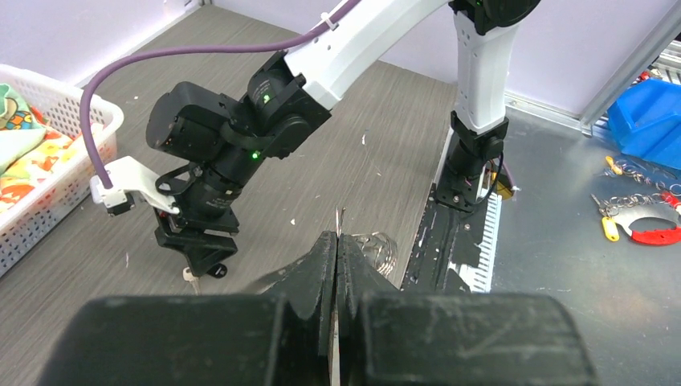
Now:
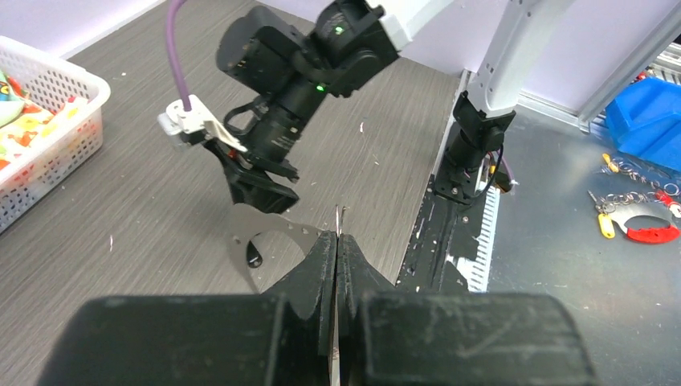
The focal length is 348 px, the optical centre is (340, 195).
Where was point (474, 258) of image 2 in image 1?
[476, 265]
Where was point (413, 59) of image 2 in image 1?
[412, 70]
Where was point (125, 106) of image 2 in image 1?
[138, 128]
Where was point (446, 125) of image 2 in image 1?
[447, 135]
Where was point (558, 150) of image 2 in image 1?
[560, 155]
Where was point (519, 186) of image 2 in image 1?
[520, 192]
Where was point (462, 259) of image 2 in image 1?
[465, 266]
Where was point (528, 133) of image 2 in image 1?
[530, 139]
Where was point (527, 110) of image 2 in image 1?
[528, 116]
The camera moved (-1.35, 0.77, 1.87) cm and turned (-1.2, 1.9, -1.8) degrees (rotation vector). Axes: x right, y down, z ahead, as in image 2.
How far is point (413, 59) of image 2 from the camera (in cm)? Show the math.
Same point in image 1: (412, 70)
Lens distortion: small
Corrected for the turn = (412, 70) rotated by (1.2, -1.9, 1.8) degrees = (405, 65)
Parallax in x = 405 − 413 = -8 px, too small to triangulate
Estimated depth ≈ 85.3 cm
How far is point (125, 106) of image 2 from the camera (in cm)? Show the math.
Same point in image 1: (138, 128)
Lens distortion: small
Corrected for the turn = (138, 128) rotated by (1.2, -1.9, 1.8) degrees = (124, 112)
Parallax in y = 112 − 106 = 6 px, too small to triangulate
Estimated depth ≈ 60.0 cm
